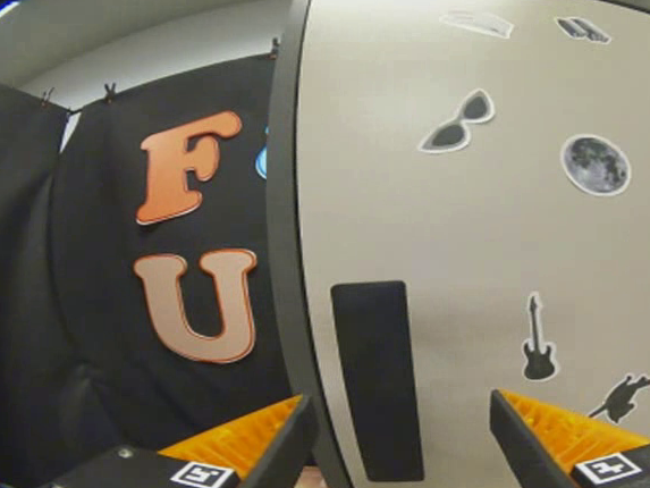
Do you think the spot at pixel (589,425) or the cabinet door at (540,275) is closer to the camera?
the spot at pixel (589,425)
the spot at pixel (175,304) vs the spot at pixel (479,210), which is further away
the spot at pixel (175,304)
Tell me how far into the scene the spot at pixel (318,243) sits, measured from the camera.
6.8 inches
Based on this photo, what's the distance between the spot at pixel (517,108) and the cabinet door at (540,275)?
4.3 inches
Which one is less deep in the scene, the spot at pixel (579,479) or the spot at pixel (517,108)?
the spot at pixel (579,479)
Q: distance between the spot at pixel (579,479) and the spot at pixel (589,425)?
1.6 inches
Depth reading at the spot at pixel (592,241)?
5.7 inches
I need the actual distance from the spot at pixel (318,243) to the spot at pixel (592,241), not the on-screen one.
5.9 inches
